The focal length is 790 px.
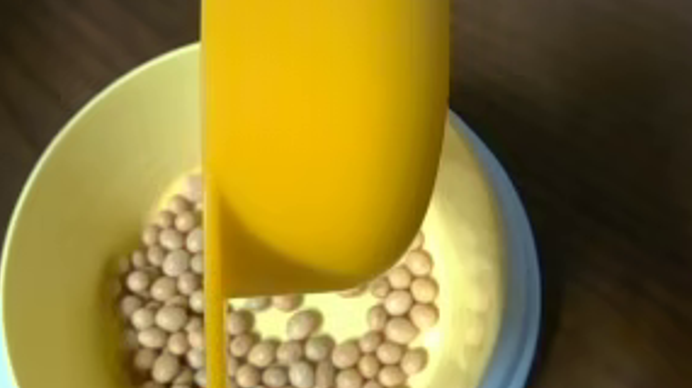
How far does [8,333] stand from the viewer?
17.9cm

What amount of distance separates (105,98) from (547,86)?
150 mm

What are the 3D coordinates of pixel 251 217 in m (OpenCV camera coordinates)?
(-0.012, 0.003, 0.100)

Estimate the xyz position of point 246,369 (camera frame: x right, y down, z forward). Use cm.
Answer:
(-2.6, 4.6, 20.4)

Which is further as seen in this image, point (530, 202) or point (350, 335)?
point (530, 202)

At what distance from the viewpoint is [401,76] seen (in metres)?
0.103

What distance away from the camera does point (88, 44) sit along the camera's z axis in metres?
0.310

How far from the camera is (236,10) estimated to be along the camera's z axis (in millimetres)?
99

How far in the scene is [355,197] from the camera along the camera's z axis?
10.3 centimetres

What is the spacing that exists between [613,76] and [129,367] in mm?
180

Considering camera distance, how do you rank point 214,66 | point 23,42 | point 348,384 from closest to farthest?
point 214,66 → point 348,384 → point 23,42

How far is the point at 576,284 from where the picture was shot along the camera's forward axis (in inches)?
9.96

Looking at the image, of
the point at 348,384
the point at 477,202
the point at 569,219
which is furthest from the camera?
the point at 569,219

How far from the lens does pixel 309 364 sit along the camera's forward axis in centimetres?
20.4

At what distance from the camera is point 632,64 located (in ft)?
0.913

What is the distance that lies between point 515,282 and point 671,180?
0.245 ft

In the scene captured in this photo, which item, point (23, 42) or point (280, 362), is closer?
point (280, 362)

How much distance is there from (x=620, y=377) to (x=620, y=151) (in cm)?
7.1

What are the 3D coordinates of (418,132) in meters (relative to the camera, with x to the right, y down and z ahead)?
(0.009, -0.008, 0.105)

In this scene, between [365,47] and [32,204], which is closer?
[365,47]

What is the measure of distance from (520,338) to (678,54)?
0.381 ft

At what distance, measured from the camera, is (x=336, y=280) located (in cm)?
10.7

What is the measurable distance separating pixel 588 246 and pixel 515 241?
0.045 m
